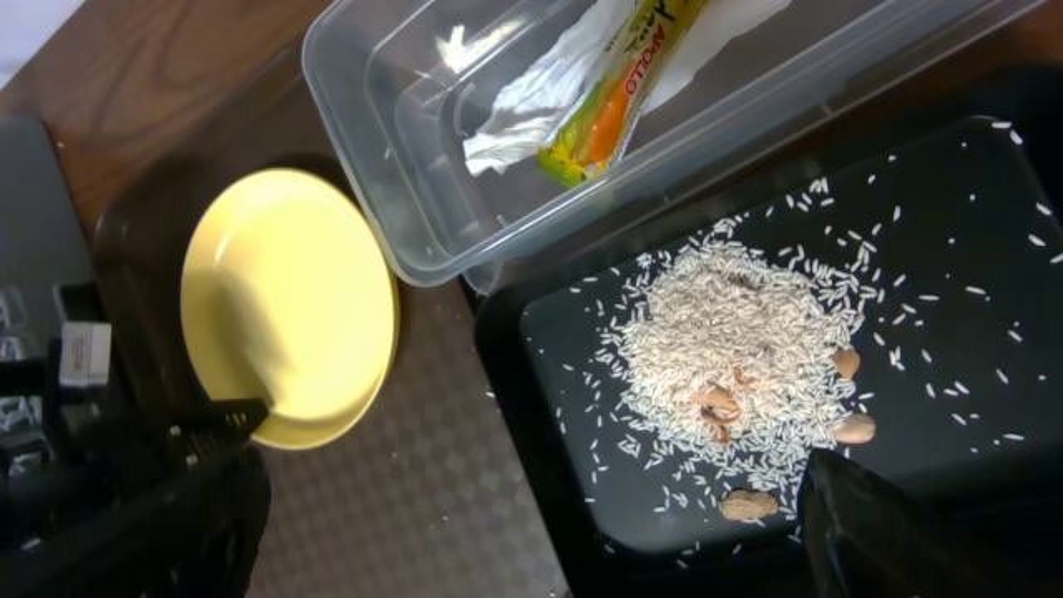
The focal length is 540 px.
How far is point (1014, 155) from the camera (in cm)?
22.7
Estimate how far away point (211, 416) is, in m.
0.348
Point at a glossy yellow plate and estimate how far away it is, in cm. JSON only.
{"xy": [289, 309], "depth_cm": 37.4}
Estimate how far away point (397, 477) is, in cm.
35.2
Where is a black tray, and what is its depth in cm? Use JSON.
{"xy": [984, 487], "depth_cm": 23.8}
